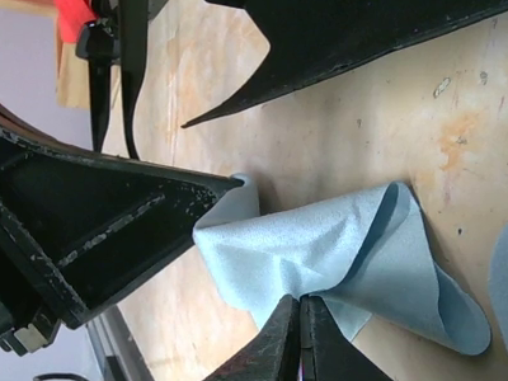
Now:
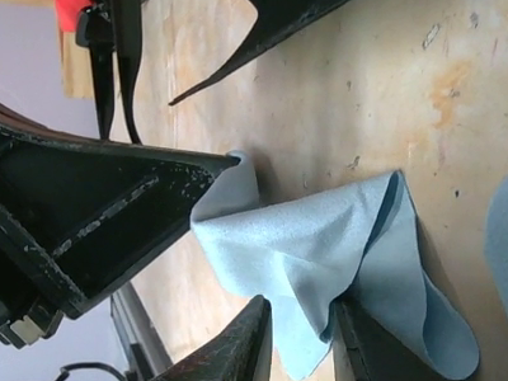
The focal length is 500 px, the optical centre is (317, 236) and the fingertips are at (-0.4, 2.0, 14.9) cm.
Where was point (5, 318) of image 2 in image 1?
[9, 325]
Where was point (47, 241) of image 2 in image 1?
[53, 252]
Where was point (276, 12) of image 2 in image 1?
[290, 48]
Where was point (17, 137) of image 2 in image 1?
[33, 149]
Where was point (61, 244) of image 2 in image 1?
[67, 255]
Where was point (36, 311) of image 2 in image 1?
[39, 320]
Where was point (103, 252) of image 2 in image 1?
[106, 264]
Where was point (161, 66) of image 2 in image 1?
[162, 84]
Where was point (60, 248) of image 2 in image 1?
[65, 258]
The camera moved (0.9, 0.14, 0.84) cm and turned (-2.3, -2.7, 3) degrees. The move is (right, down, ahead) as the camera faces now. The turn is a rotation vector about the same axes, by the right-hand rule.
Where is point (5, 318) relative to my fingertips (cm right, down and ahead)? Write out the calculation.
In image 1: (9, 325)
Lens distortion: small
With the camera's turn undone = (9, 325) rotated by (2.3, 2.7, -3) degrees = (47, 317)
Parallax in x = 47 − 5 = 42 px
Pixels from centre = 47 − 317 = -270 px
Depth = (focal length × move right − pixels from centre × move ahead) / parallax = (500 × 0.9 − (-270) × 0.84) / 42 = (450 − (-226.8)) / 42 = 676.8 / 42 = 16.1 cm
Right of the camera ≈ -10.2 cm
Down from the camera ≈ 2.7 cm
Offset = (right, down, depth) − fingertips = (-10.2, 2.7, 16.1) − (-0.4, 2.0, 14.9) = (-9.8, 0.7, 1.2) cm
Between the fingers? no
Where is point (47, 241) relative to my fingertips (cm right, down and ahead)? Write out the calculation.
In image 1: (53, 252)
Lens distortion: small
With the camera's turn undone = (53, 252) rotated by (2.3, 2.7, -3) degrees = (83, 245)
Parallax in x = 83 − 47 = 36 px
Pixels from centre = 83 − 317 = -234 px
Depth = (focal length × move right − pixels from centre × move ahead) / parallax = (500 × 0.9 − (-234) × 0.84) / 36 = (450 − (-196.56)) / 36 = 646.56 / 36 = 18.0 cm
Right of the camera = (x − centre x) × depth / focal length = (47 − 317) × 18.0 / 500 = -9.7 cm
Down from the camera = (y − centre y) × depth / focal length = (241 − 236) × 18.0 / 500 = 0.2 cm
Offset = (right, down, depth) − fingertips = (-9.7, 0.2, 18.0) − (-0.4, 2.0, 14.9) = (-9.3, -1.8, 3.1) cm
Between the fingers? no
